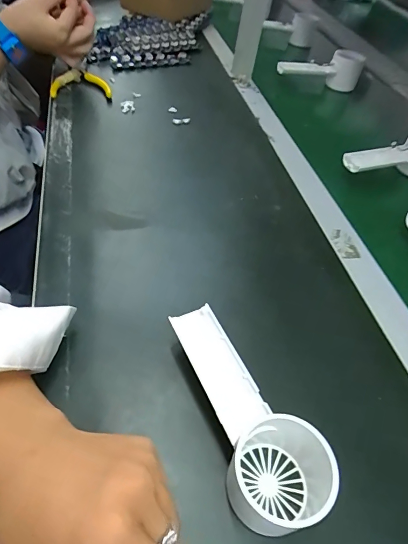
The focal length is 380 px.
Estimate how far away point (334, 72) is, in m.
0.606
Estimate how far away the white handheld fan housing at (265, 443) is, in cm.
26.2
